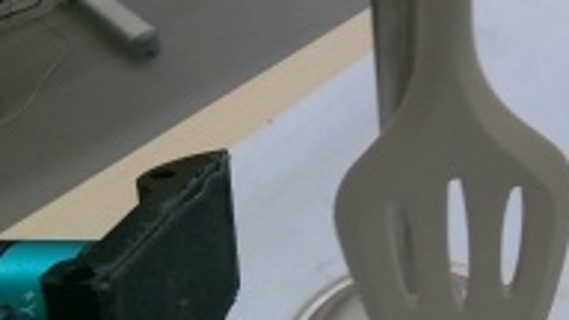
I'm trying to figure out how much farther back the spot at (84,137) is than the spot at (300,84). Any idea (meters)? Answer in JSON.

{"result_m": 1.046}

Is it the spot at (268,241) or the spot at (511,40) that's closer to the camera? Answer in JSON.

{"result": "spot at (268,241)"}

Hey, which is nearer the camera, the spot at (357,122) or the spot at (25,99)? Answer in JSON.

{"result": "spot at (357,122)"}

What depth would a depth sensor at the camera report for the spot at (321,152) (meters)? Answer in JSON.

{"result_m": 0.458}

